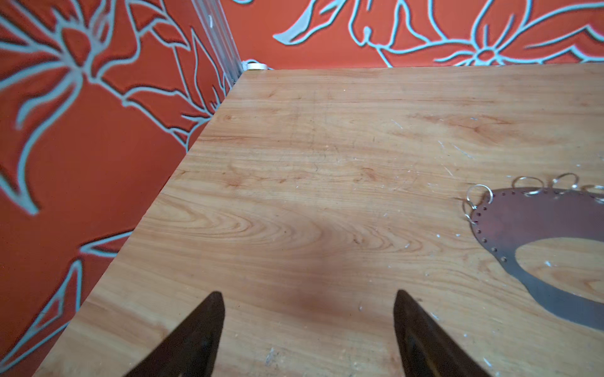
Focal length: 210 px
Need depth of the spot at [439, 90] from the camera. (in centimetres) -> 34.5 cm
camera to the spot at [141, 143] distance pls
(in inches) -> 13.0 in
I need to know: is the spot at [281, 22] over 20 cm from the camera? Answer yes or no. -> Yes
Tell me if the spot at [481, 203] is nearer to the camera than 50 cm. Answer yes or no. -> Yes
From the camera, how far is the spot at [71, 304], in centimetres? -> 26.4 cm
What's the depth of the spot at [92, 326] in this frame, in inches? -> 8.6 in
